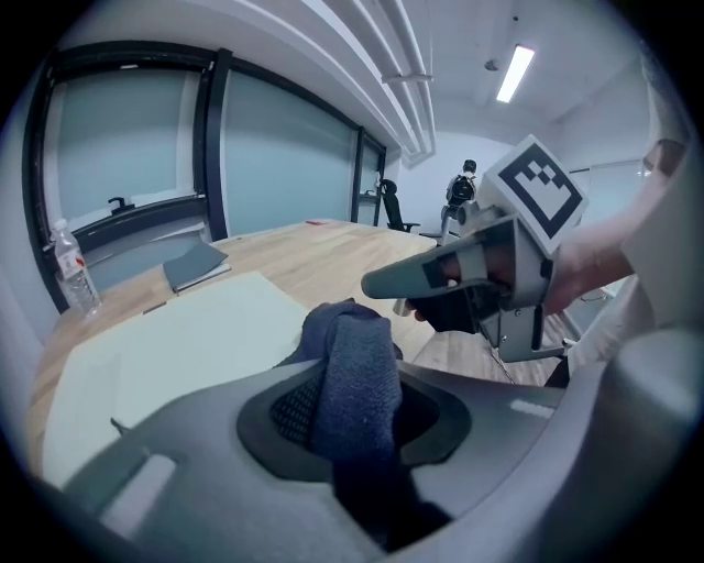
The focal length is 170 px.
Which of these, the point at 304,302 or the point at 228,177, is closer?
the point at 304,302

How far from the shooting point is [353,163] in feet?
6.046

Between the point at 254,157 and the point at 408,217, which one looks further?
the point at 408,217

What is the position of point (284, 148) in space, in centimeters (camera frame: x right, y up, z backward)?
(-50.7, 98.3, -102.2)

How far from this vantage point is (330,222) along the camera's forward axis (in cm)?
98.8

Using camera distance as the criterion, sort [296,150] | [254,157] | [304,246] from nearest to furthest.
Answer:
1. [304,246]
2. [254,157]
3. [296,150]

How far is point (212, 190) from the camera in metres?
0.658

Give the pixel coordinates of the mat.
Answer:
(188,331)

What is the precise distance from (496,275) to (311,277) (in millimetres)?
332

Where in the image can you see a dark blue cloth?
(354,367)

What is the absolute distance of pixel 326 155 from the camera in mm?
1423

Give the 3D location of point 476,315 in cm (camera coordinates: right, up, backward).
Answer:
(12.3, -3.6, -13.9)

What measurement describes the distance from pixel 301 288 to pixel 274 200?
1111 mm

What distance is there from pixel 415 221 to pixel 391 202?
2023mm

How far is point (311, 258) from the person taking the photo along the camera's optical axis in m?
0.463

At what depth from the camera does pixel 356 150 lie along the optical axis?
1.772m

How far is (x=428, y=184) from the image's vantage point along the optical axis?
117.57 inches

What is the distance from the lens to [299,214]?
1.395 m

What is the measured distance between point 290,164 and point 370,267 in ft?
4.069
